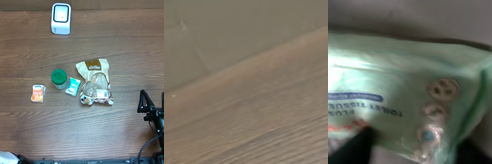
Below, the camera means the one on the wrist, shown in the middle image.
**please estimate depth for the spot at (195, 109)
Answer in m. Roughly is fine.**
0.55m.

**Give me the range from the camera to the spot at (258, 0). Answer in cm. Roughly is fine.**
57cm.

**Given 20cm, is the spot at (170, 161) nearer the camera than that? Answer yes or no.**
No.

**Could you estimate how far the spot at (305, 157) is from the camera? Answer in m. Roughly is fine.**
0.34m.

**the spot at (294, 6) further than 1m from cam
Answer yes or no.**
No.

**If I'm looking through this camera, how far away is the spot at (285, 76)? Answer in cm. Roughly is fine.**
51cm.

